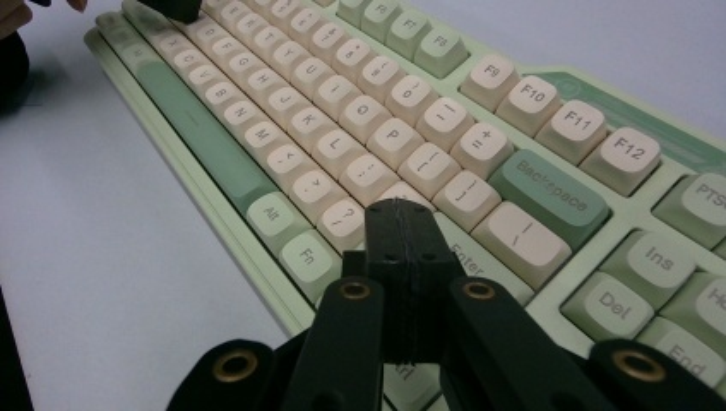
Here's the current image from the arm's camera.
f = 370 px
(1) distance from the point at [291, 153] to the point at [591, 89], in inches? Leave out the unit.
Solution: 4.9
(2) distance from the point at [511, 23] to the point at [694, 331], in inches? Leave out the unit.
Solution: 7.0
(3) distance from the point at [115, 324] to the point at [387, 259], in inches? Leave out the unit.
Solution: 5.6
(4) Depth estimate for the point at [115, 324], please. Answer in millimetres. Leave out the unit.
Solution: 158
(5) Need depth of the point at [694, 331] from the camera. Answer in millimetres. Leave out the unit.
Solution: 103
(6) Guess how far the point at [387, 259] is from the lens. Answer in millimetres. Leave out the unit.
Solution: 77
